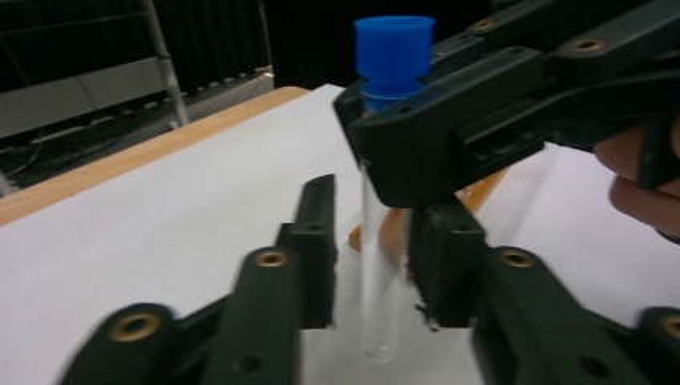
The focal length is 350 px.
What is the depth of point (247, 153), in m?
0.41
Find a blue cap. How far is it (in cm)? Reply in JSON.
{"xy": [393, 36], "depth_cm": 7.0}
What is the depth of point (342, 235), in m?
0.30
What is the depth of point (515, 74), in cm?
7.2
